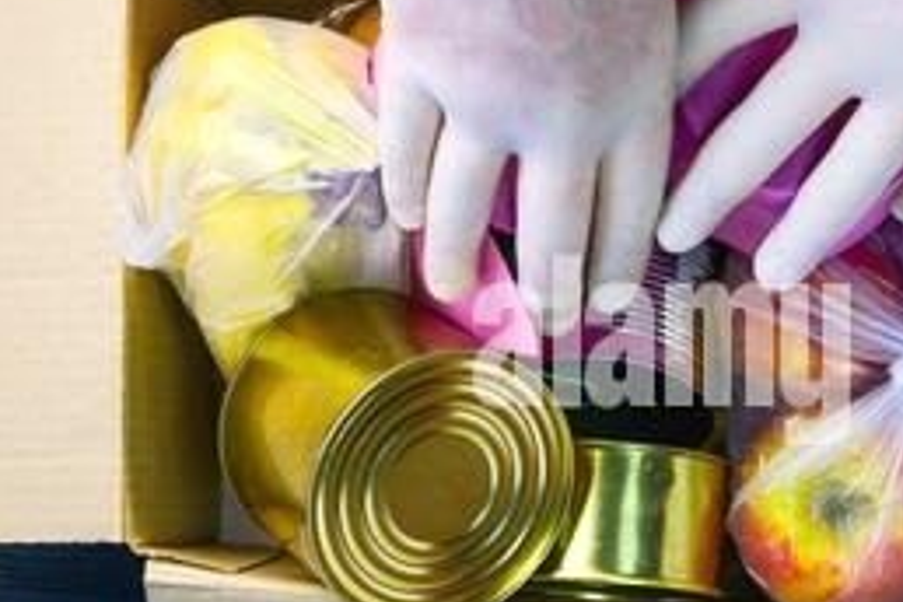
How wide does the hand have to open to take the gold metal can at (397, 456) (inches)? 3.5in
Let me know the depth of the red apple at (831, 526). Give it in inches. 31.4in
At what distance from the camera does the second gold can at (638, 530) appear (inches)? 31.1in
